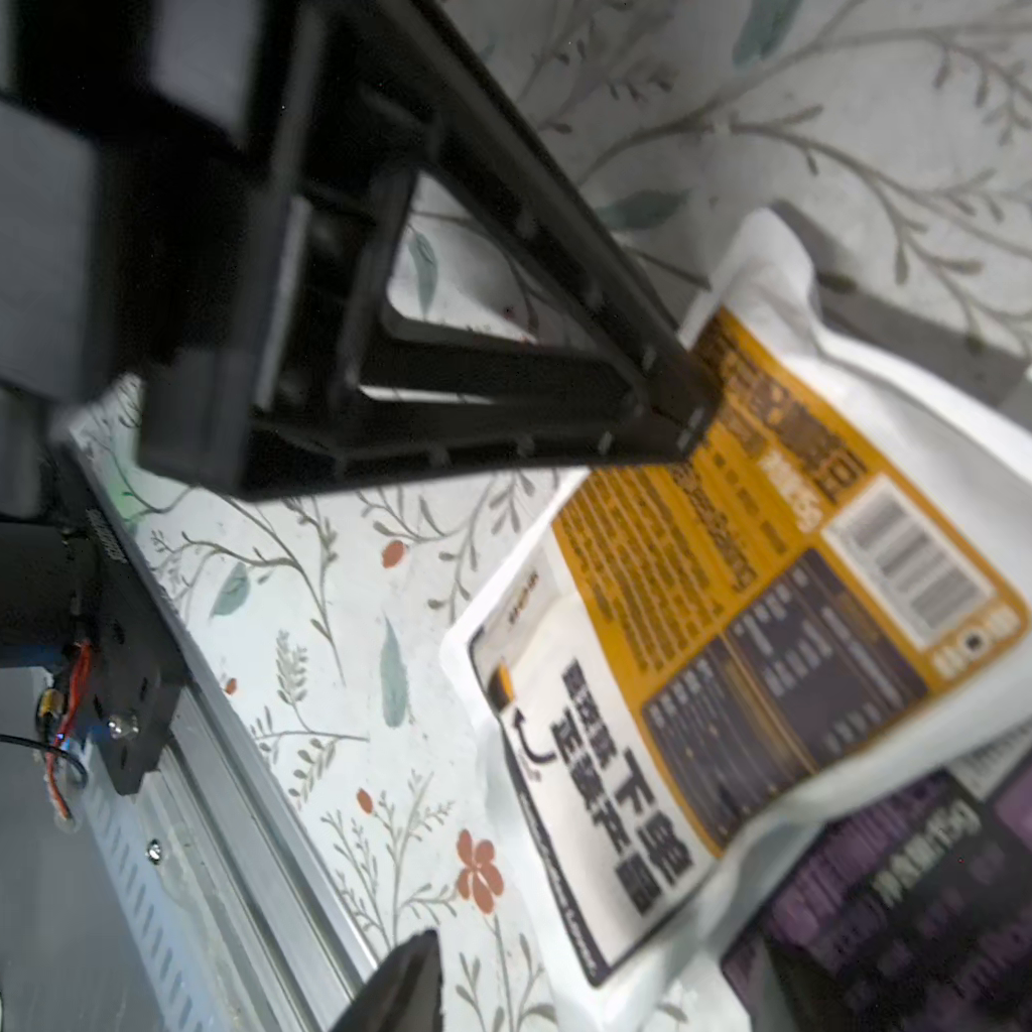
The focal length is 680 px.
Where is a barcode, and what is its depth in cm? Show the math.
Position in the image: (912, 568)
Edge pixels: (854, 503), (958, 621)
Span in the image = sqrt((958 - 854)^2 + (621 - 503)^2) = 157 px
True span: about 2.3 cm
Depth = focal length * true span / span in the image = 680 * 2.3 / 157 = 10.0 cm
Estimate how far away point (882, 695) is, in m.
0.102
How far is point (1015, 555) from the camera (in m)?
0.095
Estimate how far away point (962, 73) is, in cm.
11.2
